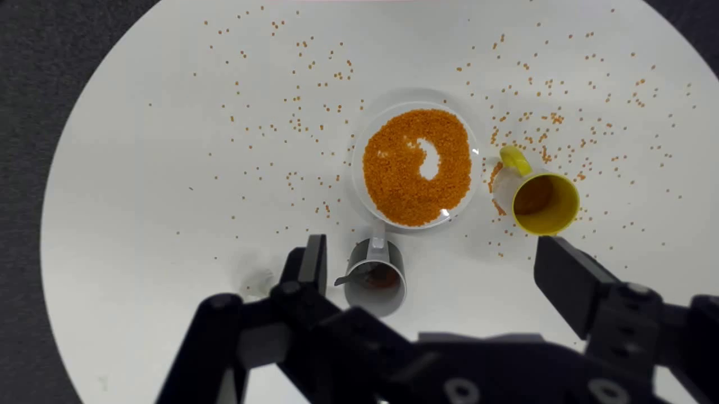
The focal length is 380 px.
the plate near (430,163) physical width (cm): 18.9
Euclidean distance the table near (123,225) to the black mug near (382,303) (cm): 44.1
